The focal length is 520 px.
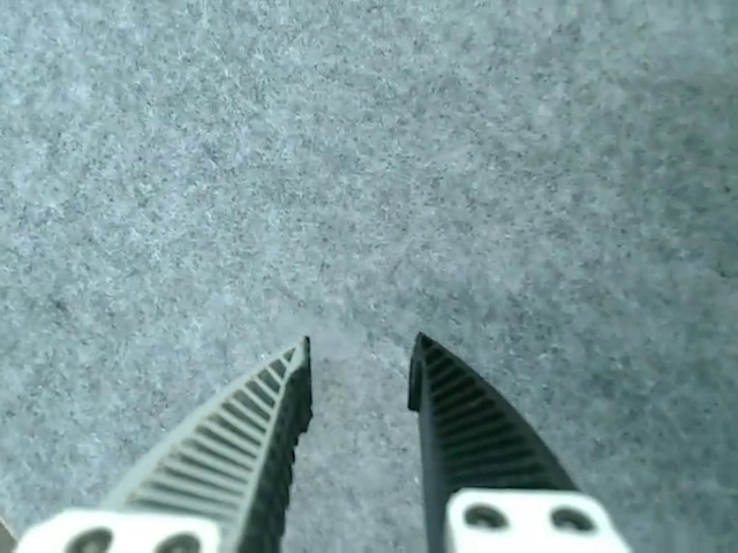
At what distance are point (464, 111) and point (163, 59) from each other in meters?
0.114

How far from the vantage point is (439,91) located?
0.593 feet

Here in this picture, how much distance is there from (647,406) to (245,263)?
147 millimetres

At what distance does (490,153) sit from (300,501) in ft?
0.462

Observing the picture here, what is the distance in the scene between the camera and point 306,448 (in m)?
0.187

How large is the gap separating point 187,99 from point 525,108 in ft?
0.402

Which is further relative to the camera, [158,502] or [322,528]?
[322,528]

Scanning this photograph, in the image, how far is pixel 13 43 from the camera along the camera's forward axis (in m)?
0.199

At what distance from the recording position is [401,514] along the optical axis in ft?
0.607

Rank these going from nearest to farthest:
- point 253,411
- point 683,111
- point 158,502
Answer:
1. point 158,502
2. point 253,411
3. point 683,111

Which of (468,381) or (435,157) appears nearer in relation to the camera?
(468,381)

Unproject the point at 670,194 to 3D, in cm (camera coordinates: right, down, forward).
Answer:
(9.8, -2.7, 16.8)

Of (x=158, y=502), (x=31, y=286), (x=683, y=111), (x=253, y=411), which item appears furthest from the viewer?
(x=31, y=286)

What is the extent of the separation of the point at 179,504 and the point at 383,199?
0.128 meters

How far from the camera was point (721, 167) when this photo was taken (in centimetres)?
16.6

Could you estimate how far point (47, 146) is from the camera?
8.02 inches

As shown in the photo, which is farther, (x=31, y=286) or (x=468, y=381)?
(x=31, y=286)

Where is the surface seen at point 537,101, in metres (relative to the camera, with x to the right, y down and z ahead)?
(0.057, -0.059, 0.175)

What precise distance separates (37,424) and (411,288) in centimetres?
15.8

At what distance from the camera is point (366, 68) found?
18.5 cm

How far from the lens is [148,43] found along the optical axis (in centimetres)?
19.7

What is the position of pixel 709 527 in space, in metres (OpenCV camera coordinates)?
(0.112, 0.081, 0.169)

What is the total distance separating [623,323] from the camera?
17.2 centimetres
